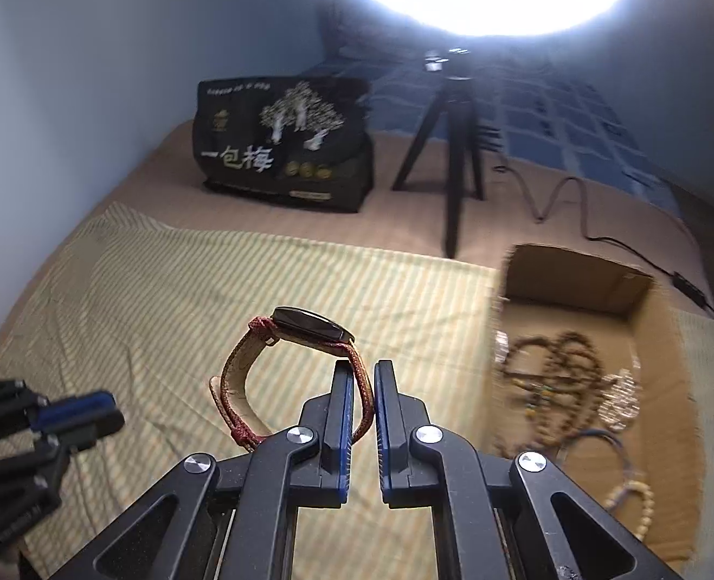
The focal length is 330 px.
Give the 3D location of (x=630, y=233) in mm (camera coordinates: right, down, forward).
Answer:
(377, -76, 342)

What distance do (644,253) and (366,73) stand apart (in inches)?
31.86

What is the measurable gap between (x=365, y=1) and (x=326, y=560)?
1.208 m

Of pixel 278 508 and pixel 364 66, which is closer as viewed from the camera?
pixel 278 508

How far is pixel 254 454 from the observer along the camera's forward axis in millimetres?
69

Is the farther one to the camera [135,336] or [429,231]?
[429,231]

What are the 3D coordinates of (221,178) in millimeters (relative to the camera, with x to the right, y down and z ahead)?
(-178, -145, 394)

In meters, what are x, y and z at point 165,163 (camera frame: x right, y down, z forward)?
(-0.338, -0.220, 0.486)

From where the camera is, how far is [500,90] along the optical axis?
724mm

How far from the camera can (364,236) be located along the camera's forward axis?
1.151 ft

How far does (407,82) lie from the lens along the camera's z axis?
728mm

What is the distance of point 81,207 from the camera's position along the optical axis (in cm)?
40.8

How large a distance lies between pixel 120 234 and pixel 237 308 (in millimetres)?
243

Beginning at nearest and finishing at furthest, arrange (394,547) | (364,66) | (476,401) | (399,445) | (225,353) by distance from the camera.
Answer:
(399,445), (394,547), (476,401), (225,353), (364,66)

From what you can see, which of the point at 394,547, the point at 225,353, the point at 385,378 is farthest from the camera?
the point at 225,353

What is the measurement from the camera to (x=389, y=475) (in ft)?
0.226

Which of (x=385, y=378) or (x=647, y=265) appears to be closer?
(x=385, y=378)

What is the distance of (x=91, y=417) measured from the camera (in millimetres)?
127

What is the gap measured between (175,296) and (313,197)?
187mm

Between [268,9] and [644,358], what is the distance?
102.7 centimetres

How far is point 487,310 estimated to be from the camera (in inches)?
10.97

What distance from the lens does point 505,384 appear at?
0.229 m

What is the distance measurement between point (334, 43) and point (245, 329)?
104.9 cm
